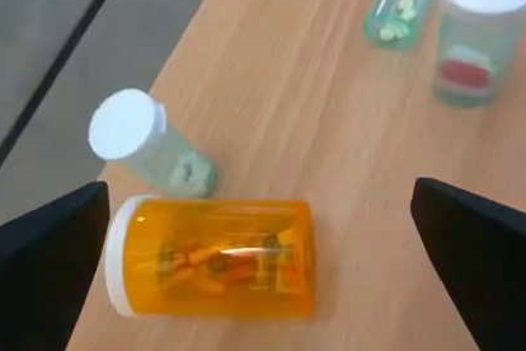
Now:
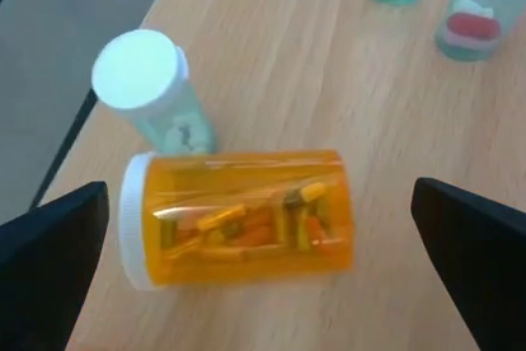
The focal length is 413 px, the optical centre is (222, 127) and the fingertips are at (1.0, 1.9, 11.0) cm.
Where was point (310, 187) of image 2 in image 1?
[285, 233]
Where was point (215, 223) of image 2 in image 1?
[202, 258]
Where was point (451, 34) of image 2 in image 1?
[445, 82]
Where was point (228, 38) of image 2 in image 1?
[235, 82]
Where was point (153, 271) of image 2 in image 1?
[134, 301]
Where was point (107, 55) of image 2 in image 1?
[101, 112]
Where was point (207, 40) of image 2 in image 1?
[218, 84]
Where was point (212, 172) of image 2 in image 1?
[194, 212]
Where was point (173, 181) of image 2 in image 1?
[159, 218]
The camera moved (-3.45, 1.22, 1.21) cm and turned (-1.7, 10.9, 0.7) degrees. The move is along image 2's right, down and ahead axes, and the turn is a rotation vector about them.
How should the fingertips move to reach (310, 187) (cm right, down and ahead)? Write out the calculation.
Match in image 1: (285, 233)
Lens distortion: small
Without the rotation = (285, 233) rotated by (1.7, -10.9, -0.7) degrees = (207, 219)
Disparity in x = 207 - 310 = -103 px
Pixels from centre = 207 - 222 = -15 px
Depth = (focal length · move right - pixels from centre · move ahead) / disparity = (413 · (-3.45) - (-15) · 1.21) / (-103) = (-1424.85 - (-18.15)) / (-103) = -1406.7 / (-103) = 13.7 cm
Right of the camera = (x - centre x) · depth / focal length = (310 - 222) · 13.7 / 413 = 2.9 cm
Down from the camera = (y - centre y) · depth / focal length = (187 - 127) · 13.7 / 413 = 2.0 cm
From the fingertips = (right, down, depth) - fingertips = (2.9, 2.0, 13.7) - (1.0, 1.9, 11.0) = (1.9, 0.1, 2.7) cm
Between the fingers? no
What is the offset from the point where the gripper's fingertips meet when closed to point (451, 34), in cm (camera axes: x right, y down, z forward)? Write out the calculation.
Match in image 1: (445, 82)
Lens distortion: small
Without the rotation = (445, 82) rotated by (1.7, -10.9, -0.7) degrees = (352, 71)
Disparity in x = 352 - 451 = -99 px
Pixels from centre = 352 - 222 = 130 px
Depth = (focal length · move right - pixels from centre · move ahead) / disparity = (413 · (-3.45) - 130 · 1.21) / (-99) = (-1424.85 - 157.3) / (-99) = -1582.15 / (-99) = 16.0 cm
Right of the camera = (x - centre x) · depth / focal length = (451 - 222) · 16.0 / 413 = 8.9 cm
Down from the camera = (y - centre y) · depth / focal length = (34 - 127) · 16.0 / 413 = -3.6 cm
From the fingertips = (right, down, depth) - fingertips = (8.9, -3.6, 16.0) - (1.0, 1.9, 11.0) = (7.9, -5.5, 5.0) cm
Between the fingers? no
